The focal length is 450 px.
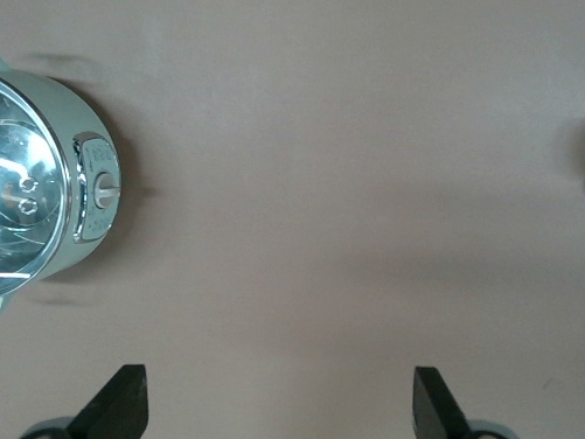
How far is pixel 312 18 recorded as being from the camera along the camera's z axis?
53.7cm

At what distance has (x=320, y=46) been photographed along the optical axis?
542 mm

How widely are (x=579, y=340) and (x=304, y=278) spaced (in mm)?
379

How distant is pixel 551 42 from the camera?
1.729ft

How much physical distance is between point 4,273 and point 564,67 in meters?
0.683

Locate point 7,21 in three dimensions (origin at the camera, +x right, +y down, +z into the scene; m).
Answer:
(-0.345, -0.240, 0.557)

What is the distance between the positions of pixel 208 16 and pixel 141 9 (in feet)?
0.264

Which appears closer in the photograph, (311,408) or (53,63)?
(53,63)

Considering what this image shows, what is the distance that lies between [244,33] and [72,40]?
0.690 ft

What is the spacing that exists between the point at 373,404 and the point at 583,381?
0.288m

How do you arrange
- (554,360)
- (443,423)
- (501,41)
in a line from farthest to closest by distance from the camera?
(554,360), (501,41), (443,423)

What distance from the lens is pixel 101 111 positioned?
57.0 centimetres

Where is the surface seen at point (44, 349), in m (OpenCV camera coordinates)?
(-0.341, 0.180, 0.632)

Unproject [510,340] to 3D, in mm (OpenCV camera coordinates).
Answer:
(293, 162, 594)

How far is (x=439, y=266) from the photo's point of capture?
582mm

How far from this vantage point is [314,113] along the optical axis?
0.557 metres

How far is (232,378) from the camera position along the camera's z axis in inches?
24.61

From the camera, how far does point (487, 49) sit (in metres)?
0.532

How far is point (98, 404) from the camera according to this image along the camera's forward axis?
0.124 metres

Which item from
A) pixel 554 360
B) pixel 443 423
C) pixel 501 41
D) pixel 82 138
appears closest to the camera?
pixel 443 423

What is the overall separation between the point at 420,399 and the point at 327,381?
507mm

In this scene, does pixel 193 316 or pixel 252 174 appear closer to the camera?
pixel 252 174
